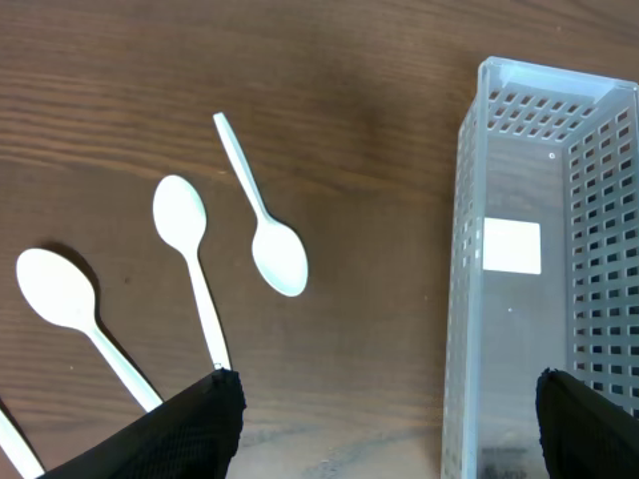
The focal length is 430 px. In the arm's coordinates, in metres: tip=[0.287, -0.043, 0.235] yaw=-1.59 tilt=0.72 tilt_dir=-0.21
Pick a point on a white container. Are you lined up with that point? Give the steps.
White container: pixel (555, 274)
Where the gripper would land if lowered vertically: (328, 363)
Offset right in the picture ≈ 0.192 m
Offset up in the picture ≈ 0.076 m
Picture right, in the arm's axes = (cos(yaw), sin(yaw)) = (cos(-1.59), sin(-1.59)) = (-0.019, -1.000)
Picture up, in the arm's axes = (-sin(yaw), cos(yaw)) = (1.000, -0.019)
Move = offset right · picture right + offset up · picture up = 0.192 · (-0.019, -1.000) + 0.076 · (1.000, -0.019) = (0.072, -0.193) m
New position = tip + move = (0.287, -0.043) + (0.072, -0.193) = (0.359, -0.236) m
Distance to move = √(0.072² + (-0.193)²) = 0.206 m
Lined up (within 0.02 m)? 0.206 ≥ 0.02, so no
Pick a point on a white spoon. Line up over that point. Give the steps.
White spoon: pixel (4, 431)
Where the gripper would land if lowered vertically: (328, 363)
Offset right in the picture ≈ -0.214 m
Offset up in the picture ≈ -0.046 m
Picture right, in the arm's axes = (cos(yaw), sin(yaw)) = (cos(-1.59), sin(-1.59)) = (-0.019, -1.000)
Picture up, in the arm's axes = (-sin(yaw), cos(yaw)) = (1.000, -0.019)
Move = offset right · picture right + offset up · picture up = -0.214 · (-0.019, -1.000) + (-0.046) · (1.000, -0.019) = (-0.042, 0.215) m
New position = tip + move = (0.287, -0.043) + (-0.042, 0.215) = (0.245, 0.172) m
Distance to move = √((-0.042)² + 0.215²) = 0.219 m
Already lined up (within 0.02 m)? 0.219 ≥ 0.02, so no
